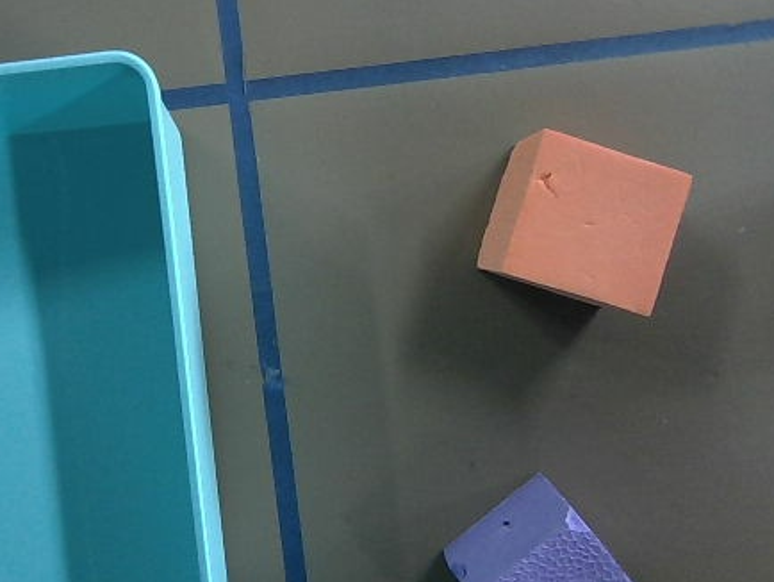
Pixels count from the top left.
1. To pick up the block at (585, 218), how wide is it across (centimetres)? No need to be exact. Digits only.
7
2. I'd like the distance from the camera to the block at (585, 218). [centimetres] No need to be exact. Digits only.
33
